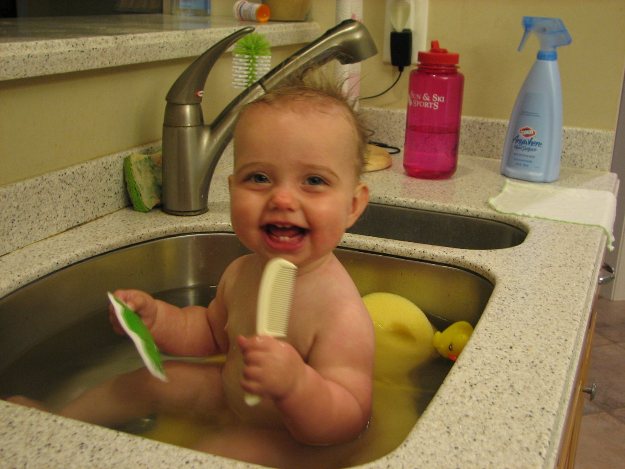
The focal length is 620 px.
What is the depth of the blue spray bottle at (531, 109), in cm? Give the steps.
Edges: (544, 17), (529, 181)
Real size ≈ 33.6 cm
Apparent size = √((544 - 529)² + (181 - 17)²) = 165 px
Depth = focal length × real size / apparent size = 620 × 33.6 / 165 = 126.3 cm
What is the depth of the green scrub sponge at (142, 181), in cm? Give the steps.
Edges: (142, 154), (143, 212)
Real size ≈ 10.0 cm
Apparent size = √((143 - 142)² + (212 - 154)²) = 58 px
Depth = focal length × real size / apparent size = 620 × 10.0 / 58 = 106.9 cm
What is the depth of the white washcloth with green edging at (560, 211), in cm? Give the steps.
Edges: (489, 199), (613, 243)
Real size ≈ 24.3 cm
Apparent size = √((613 - 489)² + (243 - 199)²) = 132 px
Depth = focal length × real size / apparent size = 620 × 24.3 / 132 = 114.1 cm
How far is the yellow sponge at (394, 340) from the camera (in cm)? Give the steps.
Edges: (397, 294), (397, 377)
Real size ≈ 12.3 cm
Apparent size = 377 - 294 = 83 px
Depth = focal length × real size / apparent size = 620 × 12.3 / 83 = 91.9 cm
